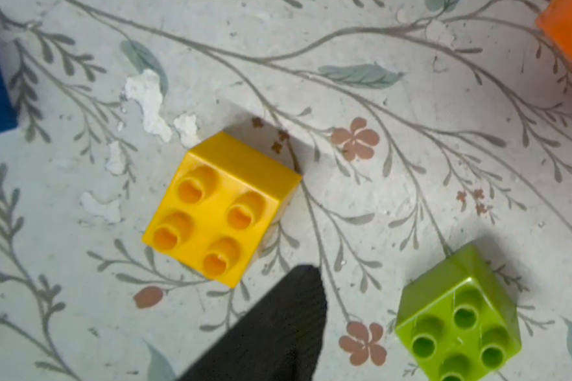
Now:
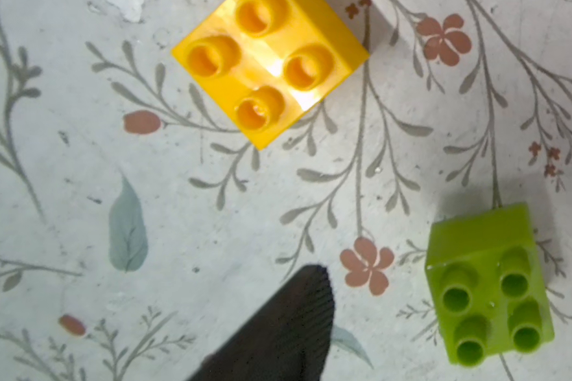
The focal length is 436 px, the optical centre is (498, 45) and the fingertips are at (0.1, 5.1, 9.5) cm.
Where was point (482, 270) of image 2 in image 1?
[441, 314]
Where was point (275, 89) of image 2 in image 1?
[228, 237]
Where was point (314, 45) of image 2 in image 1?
[244, 193]
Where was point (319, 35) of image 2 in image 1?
[245, 184]
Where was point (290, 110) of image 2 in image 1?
[245, 248]
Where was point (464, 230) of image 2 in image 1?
[424, 286]
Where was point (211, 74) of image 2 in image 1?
[175, 245]
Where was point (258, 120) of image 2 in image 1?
[222, 266]
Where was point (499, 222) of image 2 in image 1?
[448, 268]
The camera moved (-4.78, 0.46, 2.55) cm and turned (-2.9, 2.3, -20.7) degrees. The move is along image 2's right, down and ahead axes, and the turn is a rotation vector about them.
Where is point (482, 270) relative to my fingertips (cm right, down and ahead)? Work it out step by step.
Match in image 1: (441, 314)
Lens distortion: small
With the camera's turn undone = (441, 314) rotated by (2.9, -2.3, 20.7) degrees = (339, 248)
Shift in x = 339 − 482 = -143 px
Pixels from centre = 339 − 498 = -159 px
Depth = (focal length × move right − pixels from centre × move ahead) / shift = (436 × (-4.78) − (-159) × 2.55) / (-143) = (-2084.08 − (-405.45)) / (-143) = -1678.63 / (-143) = 11.7 cm
Right of the camera ≈ -0.4 cm
Down from the camera ≈ 5.6 cm
Offset = (right, down, depth) − fingertips = (-0.4, 5.6, 11.7) − (0.1, 5.1, 9.5) = (-0.5, 0.5, 2.2) cm
Is that point where the fingertips would close? no
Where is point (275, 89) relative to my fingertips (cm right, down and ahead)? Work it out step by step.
Match in image 1: (228, 237)
Lens distortion: small
With the camera's turn undone = (228, 237) rotated by (2.9, -2.3, 20.7) degrees = (160, 105)
Shift in x = 160 − 275 = -115 px
Pixels from centre = 160 − 498 = -338 px
Depth = (focal length × move right − pixels from centre × move ahead) / shift = (436 × (-4.78) − (-338) × 2.55) / (-115) = (-2084.08 − (-861.9)) / (-115) = -1222.18 / (-115) = 10.6 cm
Right of the camera = (x − centre x) × depth / focal length = (275 − 498) × 10.6 / 436 = -5.4 cm
Down from the camera = (y − centre y) × depth / focal length = (89 − 45) × 10.6 / 436 = 1.1 cm
Offset = (right, down, depth) − fingertips = (-5.4, 1.1, 10.6) − (0.1, 5.1, 9.5) = (-5.5, -4.0, 1.1) cm
Is that point where the fingertips would close? no
